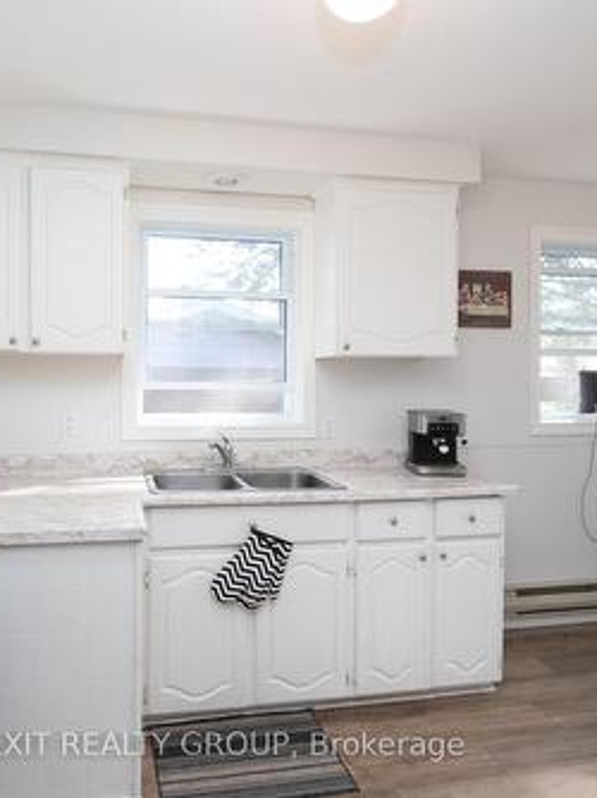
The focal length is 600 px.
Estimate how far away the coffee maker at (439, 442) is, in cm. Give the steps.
Opposite edges: (435, 409), (435, 475)
Actual size ≈ 31.6 cm
Apparent size = 475 − 409 = 66 px
Depth = focal length × actual size / apparent size = 600 × 31.6 / 66 = 287.3 cm
